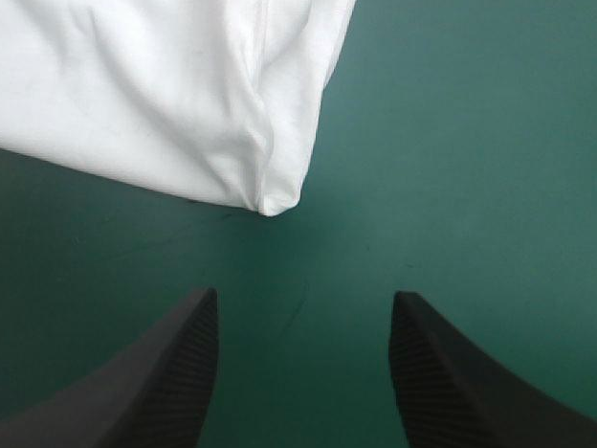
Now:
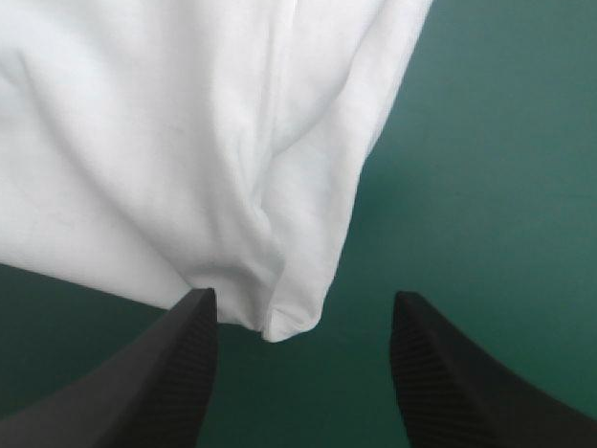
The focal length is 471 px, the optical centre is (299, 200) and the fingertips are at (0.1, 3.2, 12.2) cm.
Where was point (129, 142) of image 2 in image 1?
[163, 66]
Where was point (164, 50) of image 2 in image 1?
[188, 5]
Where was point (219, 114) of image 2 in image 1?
[229, 26]
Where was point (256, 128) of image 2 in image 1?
[253, 39]
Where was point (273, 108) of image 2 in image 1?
[263, 26]
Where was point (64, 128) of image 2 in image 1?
[118, 60]
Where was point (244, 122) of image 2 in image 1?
[245, 33]
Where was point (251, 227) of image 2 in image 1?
[253, 104]
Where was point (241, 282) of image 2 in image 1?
[244, 160]
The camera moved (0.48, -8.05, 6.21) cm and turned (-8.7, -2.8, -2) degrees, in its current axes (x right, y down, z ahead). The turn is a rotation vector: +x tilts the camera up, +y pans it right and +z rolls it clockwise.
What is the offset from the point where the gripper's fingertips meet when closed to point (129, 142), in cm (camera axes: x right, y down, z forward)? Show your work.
Match in image 1: (163, 66)
Lens distortion: small
With the camera's turn undone = (163, 66) rotated by (8.7, 2.8, 2) degrees = (187, -18)
Disparity in y = -18 - 142 = -160 px
Pixels from centre = -18 - 200 = -218 px
Depth = (focal length × move down - pixels from centre × move ahead) / disparity = (471 × (-8.05) - (-218) × 6.21) / (-160) = (-3791.55 - (-1353.78)) / (-160) = -2437.77 / (-160) = 15.2 cm
Right of the camera = (x - centre x) × depth / focal length = (129 - 299) × 15.2 / 471 = -5.5 cm
Down from the camera = (y - centre y) × depth / focal length = (142 - 200) × 15.2 / 471 = -1.9 cm
From the fingertips = (right, down, depth) - fingertips = (-5.5, -1.9, 15.2) - (0.1, 3.2, 12.2) = (-5.6, -5.1, 3.0) cm
Between the fingers? no
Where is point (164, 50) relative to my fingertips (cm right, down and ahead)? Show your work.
Match in image 1: (188, 5)
Lens distortion: small
With the camera's turn undone = (188, 5) rotated by (8.7, 2.8, 2) degrees = (213, -86)
Disparity in y = -86 - 50 = -136 px
Pixels from centre = -86 - 200 = -286 px
Depth = (focal length × move down - pixels from centre × move ahead) / disparity = (471 × (-8.05) - (-286) × 6.21) / (-136) = (-3791.55 - (-1776.06)) / (-136) = -2015.49 / (-136) = 14.8 cm
Right of the camera = (x - centre x) × depth / focal length = (164 - 299) × 14.8 / 471 = -4.2 cm
Down from the camera = (y - centre y) × depth / focal length = (50 - 200) × 14.8 / 471 = -4.7 cm
From the fingertips = (right, down, depth) - fingertips = (-4.2, -4.7, 14.8) - (0.1, 3.2, 12.2) = (-4.3, -7.9, 2.6) cm
Between the fingers? no
